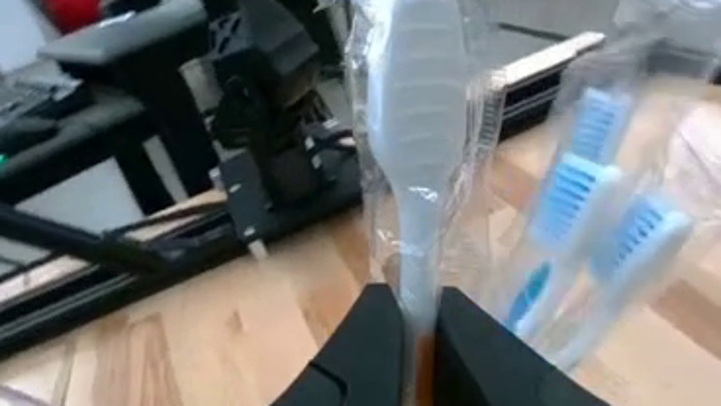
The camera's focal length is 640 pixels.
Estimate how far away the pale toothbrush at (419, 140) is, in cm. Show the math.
Real size ~ 1.5 cm
Edge pixels: (369, 139), (465, 142)
Apparent size = sqrt((465 - 369)**2 + (142 - 139)**2) = 96 px
Depth = focal length * real size / apparent size = 640 * 1.5 / 96 = 10.0 cm
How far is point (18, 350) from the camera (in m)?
0.523
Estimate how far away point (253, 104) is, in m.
0.498
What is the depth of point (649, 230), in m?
0.157
